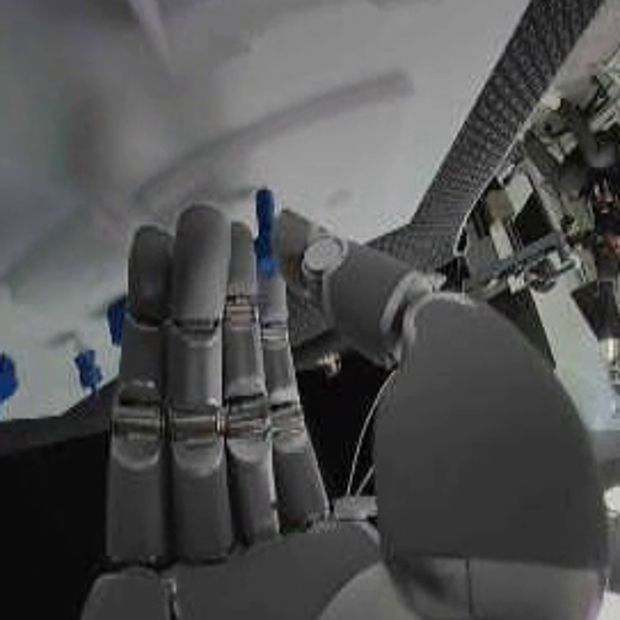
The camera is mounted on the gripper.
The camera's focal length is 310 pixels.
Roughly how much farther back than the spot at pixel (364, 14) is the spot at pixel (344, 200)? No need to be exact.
10cm.
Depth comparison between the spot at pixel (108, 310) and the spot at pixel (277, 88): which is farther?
The spot at pixel (108, 310).
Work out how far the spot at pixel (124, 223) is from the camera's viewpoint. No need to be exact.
11cm.
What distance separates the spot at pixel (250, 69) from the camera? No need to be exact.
8cm.
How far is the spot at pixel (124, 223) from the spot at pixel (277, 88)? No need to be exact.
7cm.
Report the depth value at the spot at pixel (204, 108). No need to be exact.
9cm.
